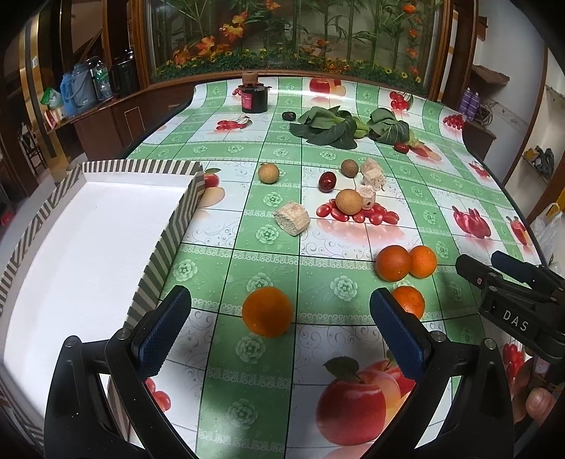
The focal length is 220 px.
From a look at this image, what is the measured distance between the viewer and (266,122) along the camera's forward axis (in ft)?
1.255

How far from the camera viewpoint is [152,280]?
13.9cm

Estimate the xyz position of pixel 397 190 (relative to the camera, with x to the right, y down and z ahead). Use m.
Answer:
(0.156, -0.053, 0.256)

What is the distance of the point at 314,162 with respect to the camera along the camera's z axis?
287 mm

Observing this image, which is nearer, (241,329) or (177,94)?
(241,329)

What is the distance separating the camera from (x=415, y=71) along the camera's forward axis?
881 millimetres

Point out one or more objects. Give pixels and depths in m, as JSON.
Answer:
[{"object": "dark red fruit", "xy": [327, 181], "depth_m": 0.233}, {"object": "table", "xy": [441, 191], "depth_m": 0.270}]

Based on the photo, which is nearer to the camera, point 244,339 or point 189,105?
point 244,339

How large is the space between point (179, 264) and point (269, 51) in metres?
1.277

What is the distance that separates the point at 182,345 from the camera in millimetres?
132

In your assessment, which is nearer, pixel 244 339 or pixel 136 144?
pixel 244 339

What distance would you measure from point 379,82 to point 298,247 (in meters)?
1.310

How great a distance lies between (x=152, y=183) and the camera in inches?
9.25

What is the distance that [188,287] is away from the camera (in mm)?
164

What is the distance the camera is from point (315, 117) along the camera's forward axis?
0.325 metres

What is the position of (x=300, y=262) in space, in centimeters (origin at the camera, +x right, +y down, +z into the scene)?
(1.7, 2.7, 18.5)

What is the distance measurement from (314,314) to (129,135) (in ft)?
4.933

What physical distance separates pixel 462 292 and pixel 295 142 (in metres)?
0.310
